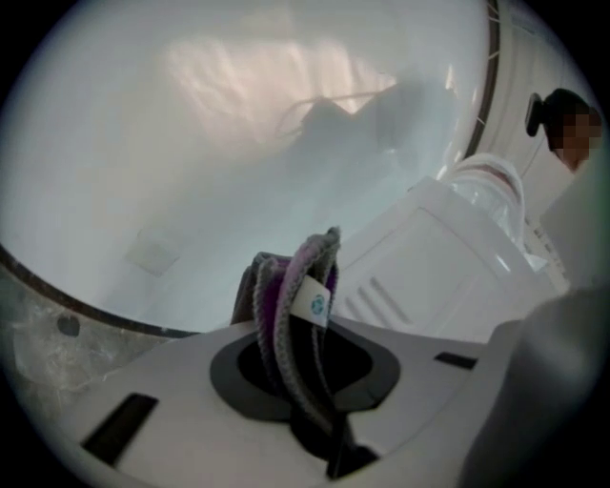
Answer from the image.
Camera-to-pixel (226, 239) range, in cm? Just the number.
27
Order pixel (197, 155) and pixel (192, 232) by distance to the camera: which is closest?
pixel (197, 155)
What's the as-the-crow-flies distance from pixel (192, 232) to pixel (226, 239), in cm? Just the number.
7
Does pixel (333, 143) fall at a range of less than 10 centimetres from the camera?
Nope.
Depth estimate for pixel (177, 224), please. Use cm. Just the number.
20
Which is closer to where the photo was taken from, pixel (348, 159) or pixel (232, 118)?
pixel (232, 118)
